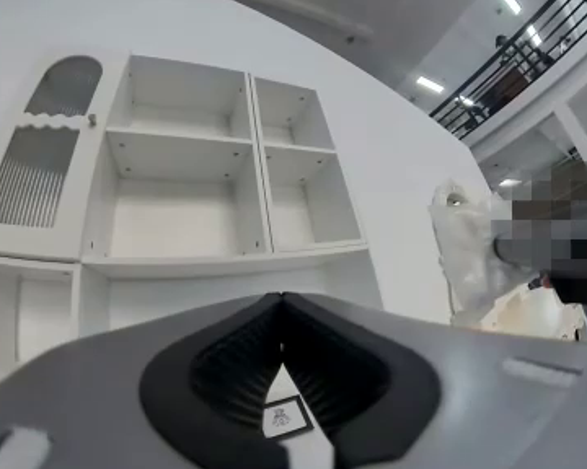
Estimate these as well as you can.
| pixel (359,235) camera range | 69.8 cm |
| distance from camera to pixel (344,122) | 119.8 cm |
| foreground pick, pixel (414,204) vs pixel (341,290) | Pixel (341,290) |
